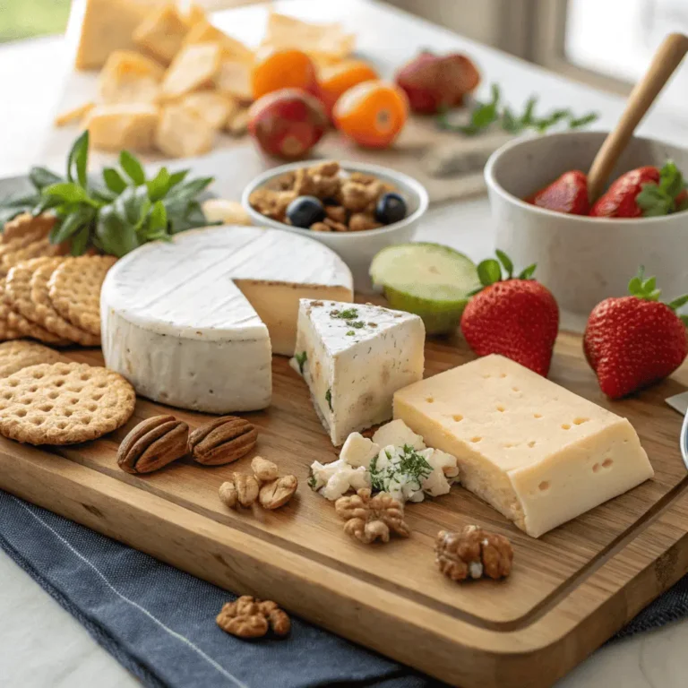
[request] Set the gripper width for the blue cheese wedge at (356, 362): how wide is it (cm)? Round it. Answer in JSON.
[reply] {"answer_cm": 5}
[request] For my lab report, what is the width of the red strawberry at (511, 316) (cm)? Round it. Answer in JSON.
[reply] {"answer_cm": 4}
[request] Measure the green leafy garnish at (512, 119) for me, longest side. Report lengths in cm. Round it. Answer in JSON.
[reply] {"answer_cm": 9}
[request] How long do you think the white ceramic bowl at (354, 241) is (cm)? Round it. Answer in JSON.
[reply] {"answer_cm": 8}
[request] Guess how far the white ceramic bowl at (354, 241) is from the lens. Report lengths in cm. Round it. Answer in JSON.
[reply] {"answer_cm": 69}
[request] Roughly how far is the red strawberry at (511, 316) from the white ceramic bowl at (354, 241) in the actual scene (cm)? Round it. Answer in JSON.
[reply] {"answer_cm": 10}
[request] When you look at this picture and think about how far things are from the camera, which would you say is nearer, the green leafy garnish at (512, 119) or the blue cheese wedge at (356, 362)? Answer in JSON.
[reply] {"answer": "blue cheese wedge"}
